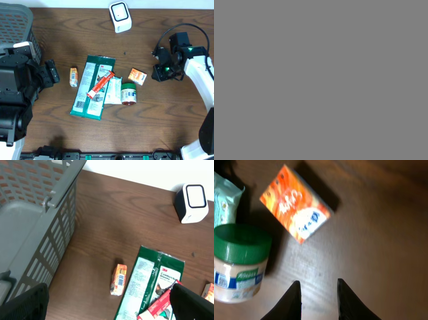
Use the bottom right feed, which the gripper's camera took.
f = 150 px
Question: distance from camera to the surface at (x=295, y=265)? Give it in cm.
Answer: 20.7 centimeters

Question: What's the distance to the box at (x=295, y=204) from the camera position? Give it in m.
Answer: 0.154 meters

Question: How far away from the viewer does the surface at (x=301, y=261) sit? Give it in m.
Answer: 0.203 meters

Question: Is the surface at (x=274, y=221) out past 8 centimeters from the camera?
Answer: Yes

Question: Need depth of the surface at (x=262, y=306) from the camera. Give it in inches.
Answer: 9.5 inches

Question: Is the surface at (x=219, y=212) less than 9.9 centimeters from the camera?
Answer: No

